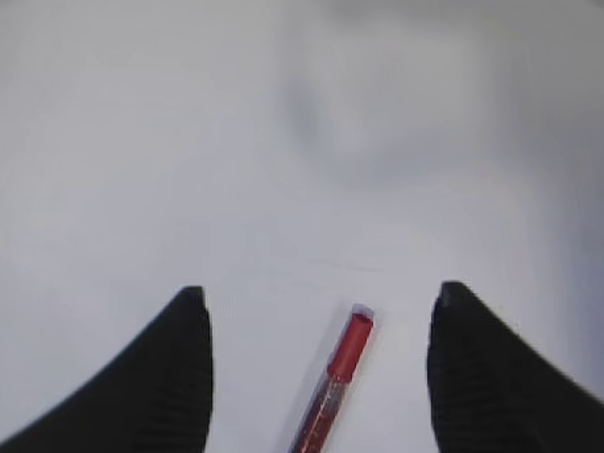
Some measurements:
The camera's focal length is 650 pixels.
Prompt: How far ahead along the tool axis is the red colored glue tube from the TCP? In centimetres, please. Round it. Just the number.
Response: 15

